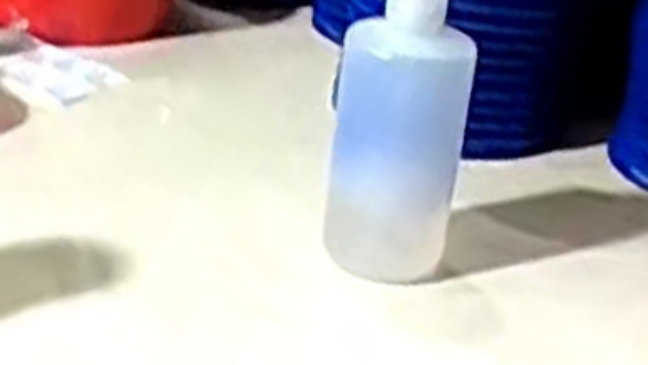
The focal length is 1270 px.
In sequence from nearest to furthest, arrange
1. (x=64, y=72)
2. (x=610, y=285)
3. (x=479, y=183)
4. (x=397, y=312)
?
1. (x=397, y=312)
2. (x=610, y=285)
3. (x=479, y=183)
4. (x=64, y=72)

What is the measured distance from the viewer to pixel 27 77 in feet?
3.120

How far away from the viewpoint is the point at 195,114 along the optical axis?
93.8 centimetres

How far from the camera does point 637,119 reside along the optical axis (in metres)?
0.916

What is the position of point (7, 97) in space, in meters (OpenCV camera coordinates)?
(-0.234, -0.063, 0.931)

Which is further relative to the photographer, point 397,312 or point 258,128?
point 258,128

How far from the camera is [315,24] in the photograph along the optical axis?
1132mm

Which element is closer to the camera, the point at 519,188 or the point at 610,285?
the point at 610,285

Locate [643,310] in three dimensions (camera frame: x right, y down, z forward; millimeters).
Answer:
(179, 72, 720)

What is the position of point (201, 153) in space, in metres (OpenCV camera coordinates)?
(-0.085, -0.020, 0.880)

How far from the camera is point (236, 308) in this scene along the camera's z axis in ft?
2.300

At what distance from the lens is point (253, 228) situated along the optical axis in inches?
30.00

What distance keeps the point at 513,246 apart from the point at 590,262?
0.157 ft

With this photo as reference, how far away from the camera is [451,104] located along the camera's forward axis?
696 millimetres

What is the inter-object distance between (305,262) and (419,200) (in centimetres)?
7.4

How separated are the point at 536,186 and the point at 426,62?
0.771 feet

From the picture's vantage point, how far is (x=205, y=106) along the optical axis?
3.127 feet

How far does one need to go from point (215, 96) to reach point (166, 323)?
33.8 centimetres

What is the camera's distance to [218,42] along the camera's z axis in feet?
3.417

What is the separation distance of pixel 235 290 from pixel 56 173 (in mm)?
176

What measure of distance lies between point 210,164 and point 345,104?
0.181 m

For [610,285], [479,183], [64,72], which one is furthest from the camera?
[64,72]

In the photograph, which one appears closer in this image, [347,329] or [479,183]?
[347,329]
